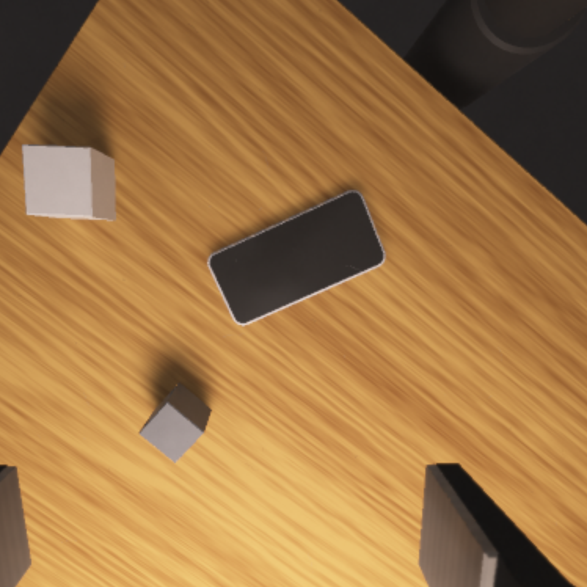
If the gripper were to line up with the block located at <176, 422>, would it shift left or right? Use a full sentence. The side of the gripper that the block located at <176, 422> is on is the left.
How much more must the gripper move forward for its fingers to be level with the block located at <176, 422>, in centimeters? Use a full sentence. In the pointing direction, the distance still to close between the jaws and the block located at <176, 422> is 23.5 cm.
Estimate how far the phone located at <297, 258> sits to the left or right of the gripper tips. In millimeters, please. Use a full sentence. The horizontal offset in the image from the tool tip to the phone located at <297, 258> is 33 mm to the right.
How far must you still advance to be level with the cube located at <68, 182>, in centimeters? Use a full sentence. Only counting the approach direction, the cube located at <68, 182> is forward of the fingertip plane by 23.9 cm.
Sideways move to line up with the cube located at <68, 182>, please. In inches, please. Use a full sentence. The left/right gap between the gripper fingers and the cube located at <68, 182> measures 5.4 in to the left.
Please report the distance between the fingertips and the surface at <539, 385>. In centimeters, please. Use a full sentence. The surface at <539, 385> lies roughly 39.1 cm from the fingertips.
